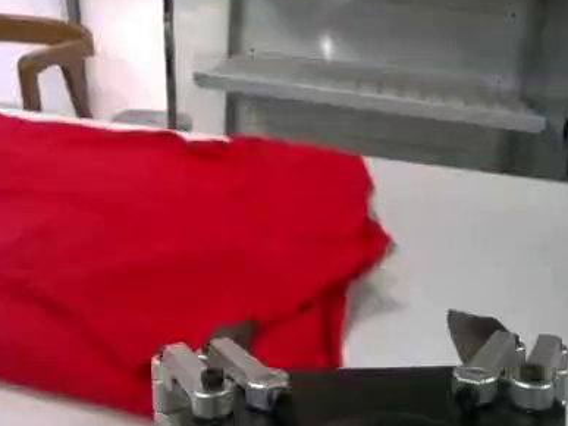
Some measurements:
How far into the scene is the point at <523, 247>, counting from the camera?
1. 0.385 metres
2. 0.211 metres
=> 1
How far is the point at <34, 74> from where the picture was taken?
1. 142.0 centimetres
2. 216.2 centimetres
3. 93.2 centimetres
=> 1
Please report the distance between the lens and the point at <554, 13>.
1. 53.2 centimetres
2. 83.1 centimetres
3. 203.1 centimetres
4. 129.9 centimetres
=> 4
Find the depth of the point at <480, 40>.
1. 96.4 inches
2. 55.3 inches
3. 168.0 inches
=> 2
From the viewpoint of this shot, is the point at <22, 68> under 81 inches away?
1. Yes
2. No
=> 1
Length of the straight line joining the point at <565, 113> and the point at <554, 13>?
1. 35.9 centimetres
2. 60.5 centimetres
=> 1
